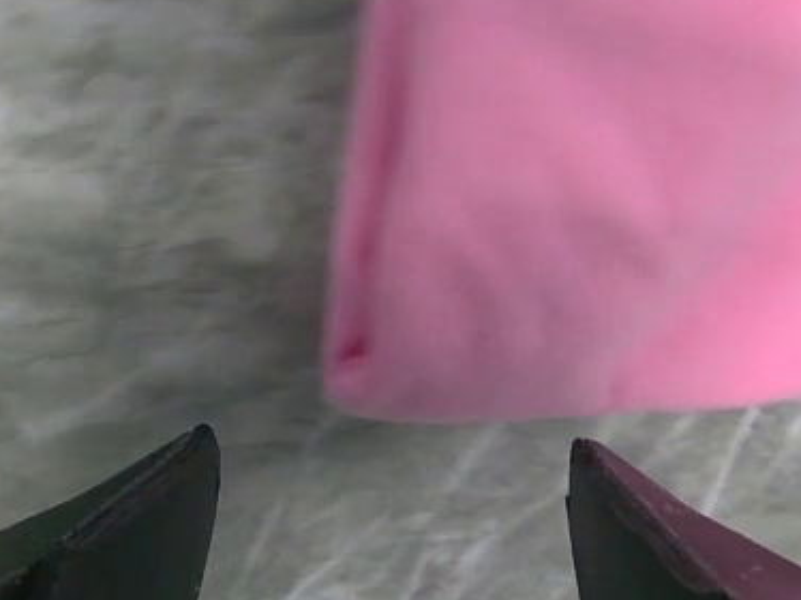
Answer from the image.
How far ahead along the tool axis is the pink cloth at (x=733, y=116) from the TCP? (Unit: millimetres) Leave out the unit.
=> 53
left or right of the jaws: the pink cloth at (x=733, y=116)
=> right
